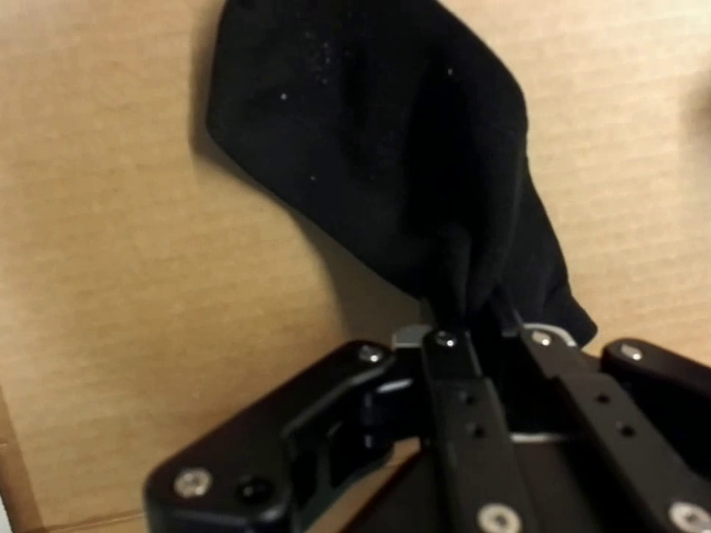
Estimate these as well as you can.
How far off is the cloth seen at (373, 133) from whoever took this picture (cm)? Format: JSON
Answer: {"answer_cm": 18}
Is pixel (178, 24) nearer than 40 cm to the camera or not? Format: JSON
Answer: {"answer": true}
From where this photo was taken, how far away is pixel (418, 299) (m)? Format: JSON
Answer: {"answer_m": 0.19}
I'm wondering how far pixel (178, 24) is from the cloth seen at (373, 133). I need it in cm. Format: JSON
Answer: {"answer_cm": 7}
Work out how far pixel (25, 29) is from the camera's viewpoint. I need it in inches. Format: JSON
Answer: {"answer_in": 7}
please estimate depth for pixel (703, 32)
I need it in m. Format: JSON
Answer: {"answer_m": 0.19}
